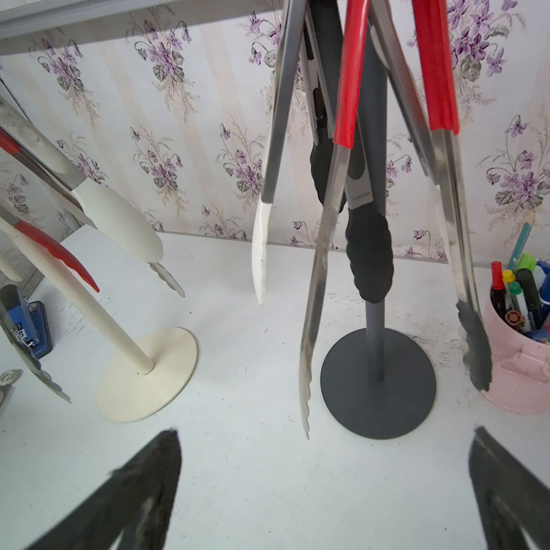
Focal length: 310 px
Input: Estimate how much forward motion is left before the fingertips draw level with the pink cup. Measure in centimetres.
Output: The remaining forward travel before the fingers are even with the pink cup is 15.6 centimetres.
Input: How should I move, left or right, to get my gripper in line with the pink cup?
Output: With respect to the fingers, the pink cup is located on the right.
